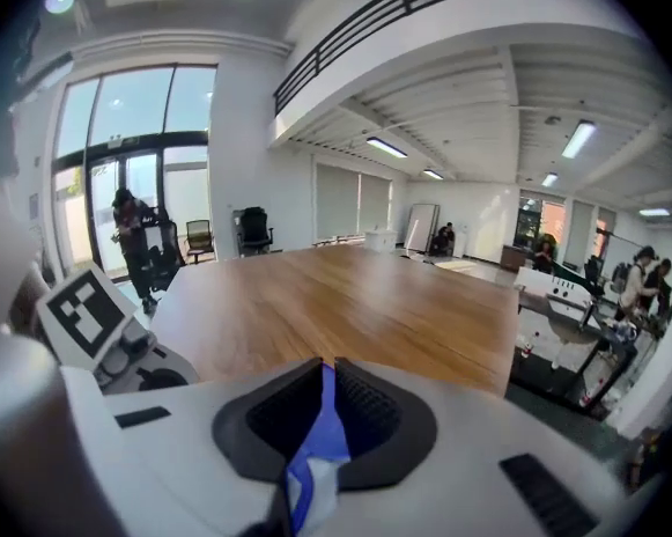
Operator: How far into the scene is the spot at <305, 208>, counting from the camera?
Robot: 421.7 cm.
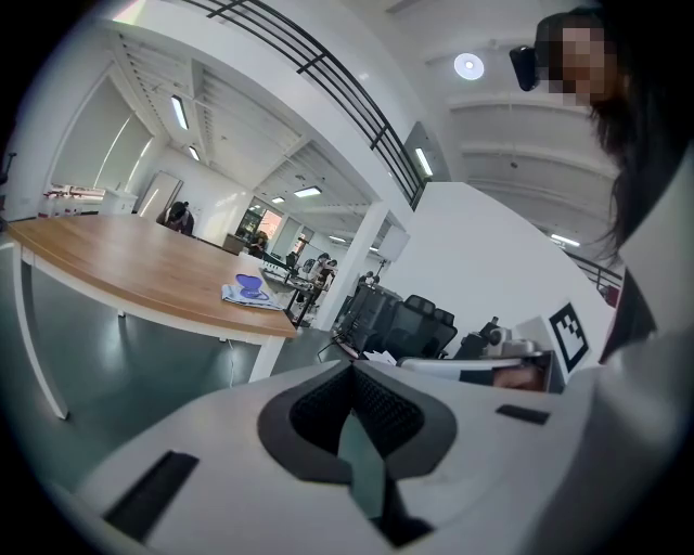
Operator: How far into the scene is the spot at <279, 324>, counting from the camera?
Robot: 50.0 cm.
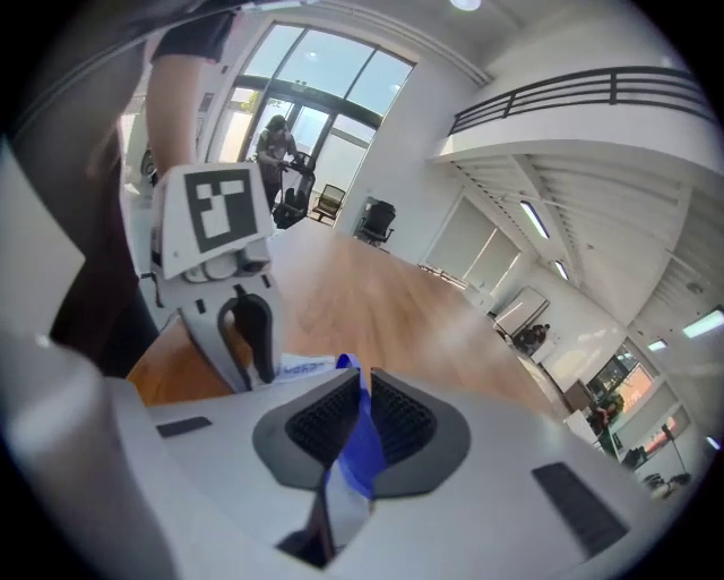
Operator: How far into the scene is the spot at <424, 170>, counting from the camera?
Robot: 325.7 cm.
